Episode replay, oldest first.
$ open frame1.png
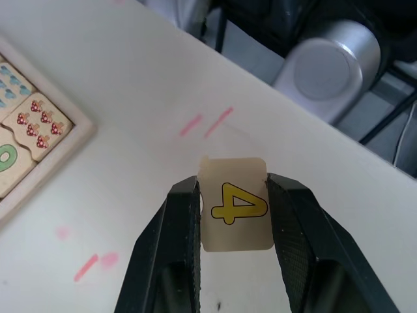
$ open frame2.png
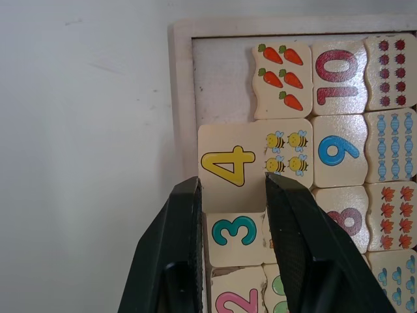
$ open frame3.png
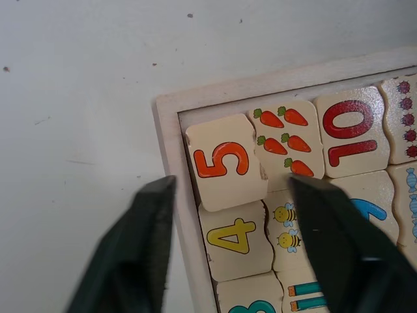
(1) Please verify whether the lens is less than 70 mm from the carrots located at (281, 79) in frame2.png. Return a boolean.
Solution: False
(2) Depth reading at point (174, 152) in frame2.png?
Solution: 125 mm
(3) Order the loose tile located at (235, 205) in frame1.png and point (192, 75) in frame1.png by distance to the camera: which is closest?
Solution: The loose tile located at (235, 205) in frame1.png
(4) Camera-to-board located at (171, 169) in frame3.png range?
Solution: 112 mm
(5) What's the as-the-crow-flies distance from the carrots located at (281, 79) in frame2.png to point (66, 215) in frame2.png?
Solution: 124 mm
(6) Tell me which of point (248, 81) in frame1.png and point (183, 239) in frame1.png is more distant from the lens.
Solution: Point (248, 81) in frame1.png
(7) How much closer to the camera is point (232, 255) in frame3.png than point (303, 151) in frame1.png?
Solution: 20 mm
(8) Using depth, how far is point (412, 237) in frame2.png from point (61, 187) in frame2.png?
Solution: 181 mm
